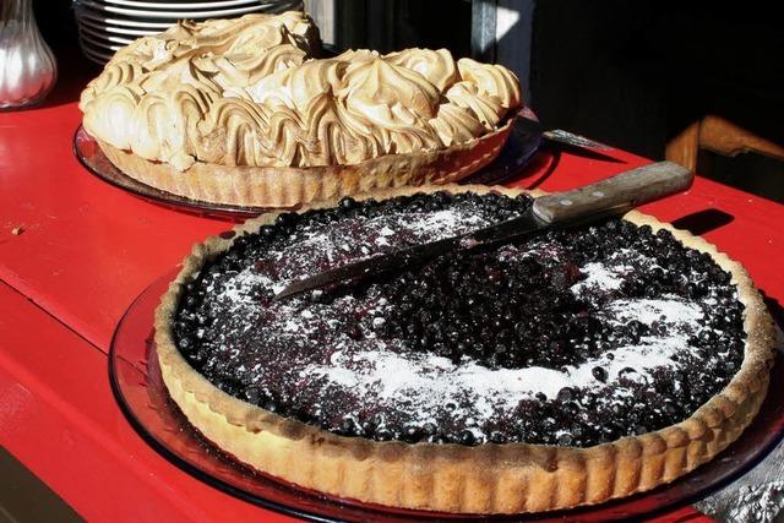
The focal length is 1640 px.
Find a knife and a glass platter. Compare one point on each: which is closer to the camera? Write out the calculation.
Knife: pixel (523, 224), depth ≈ 89.7 cm
Glass platter: pixel (110, 174), depth ≈ 105.7 cm
Compare the depths: 89.7 < 105.7
Closer to the camera: knife
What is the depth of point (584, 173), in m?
1.100
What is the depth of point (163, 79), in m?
1.082
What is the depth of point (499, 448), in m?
0.730
